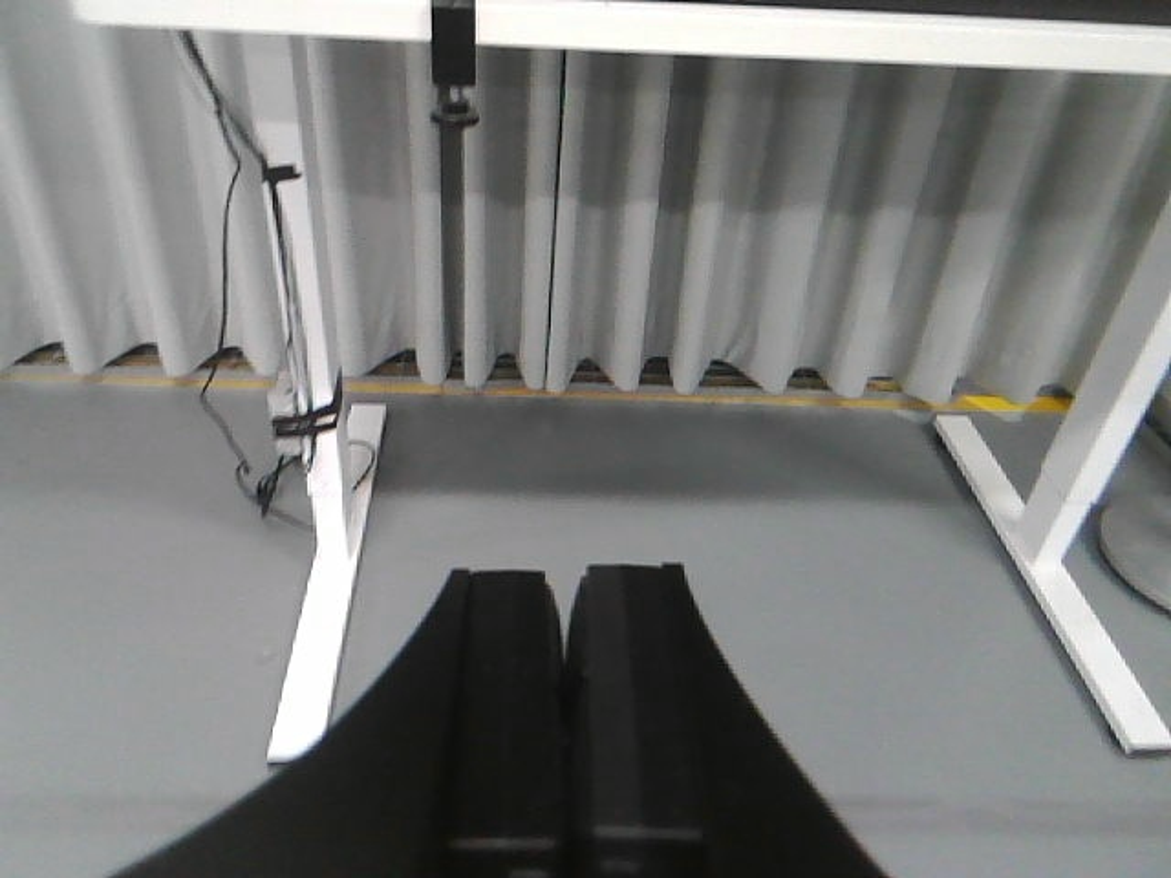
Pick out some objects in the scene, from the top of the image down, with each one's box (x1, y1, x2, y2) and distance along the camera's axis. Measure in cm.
black cable: [177, 31, 317, 468], 103.6 cm
round gray metal base: [1100, 494, 1171, 613], 143.5 cm

